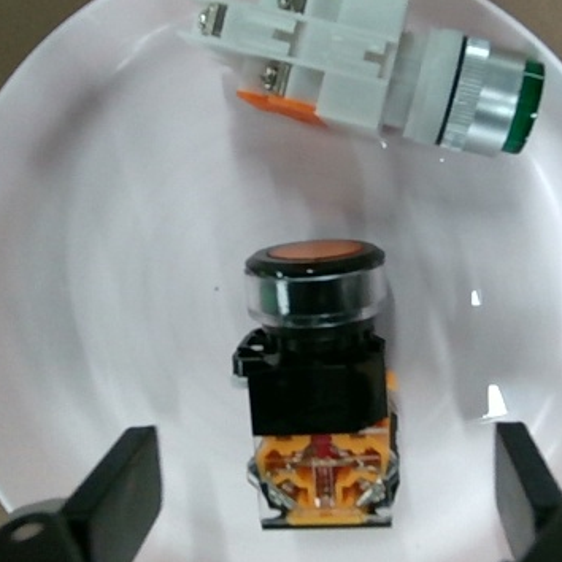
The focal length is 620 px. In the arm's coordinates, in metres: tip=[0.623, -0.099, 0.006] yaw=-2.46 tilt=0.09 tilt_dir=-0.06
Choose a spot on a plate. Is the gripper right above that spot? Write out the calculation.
Plate: pixel (118, 184)
Where the gripper would land: (326, 438)
Offset right in the image ≈ -0.058 m
Offset up in the image ≈ 0.069 m
Image right, in the arm's axes = (cos(yaw), sin(yaw)) = (cos(-2.46), sin(-2.46)) = (-0.777, -0.630)
Image up, in the arm's axes = (-sin(yaw), cos(yaw)) = (0.630, -0.777)
Move = offset right × image right + offset up × image up = -0.058 × (-0.777, -0.630) + 0.069 × (0.630, -0.777) = (0.089, -0.017) m
Target = tip + move = (0.623, -0.099) + (0.089, -0.017) = (0.712, -0.116) m
Length of the move = √(0.089² + (-0.017)²) = 0.091 m
Lined up (within 0.02 m)? 0.091 ≥ 0.02, so no
